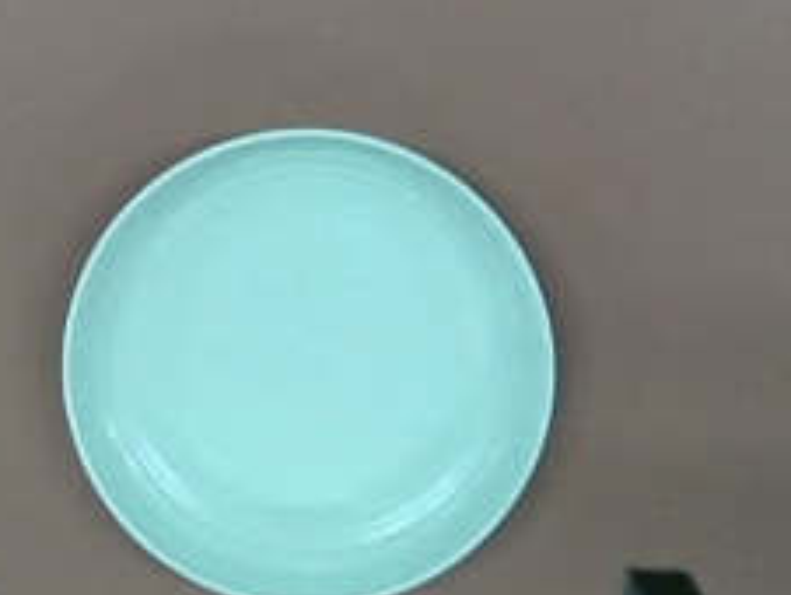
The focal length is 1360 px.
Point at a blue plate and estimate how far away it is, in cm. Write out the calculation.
Pixel: (309, 348)
Edge pixels: (64, 369), (554, 369)
Apparent span = 554 - 64 = 490 px
True span ≈ 19.7 cm
Distance = focal length · true span / apparent span = 1360 · 19.7 / 490 = 54.7 cm
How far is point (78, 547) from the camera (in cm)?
57.8
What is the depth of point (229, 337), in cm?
56.2
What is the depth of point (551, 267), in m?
0.56
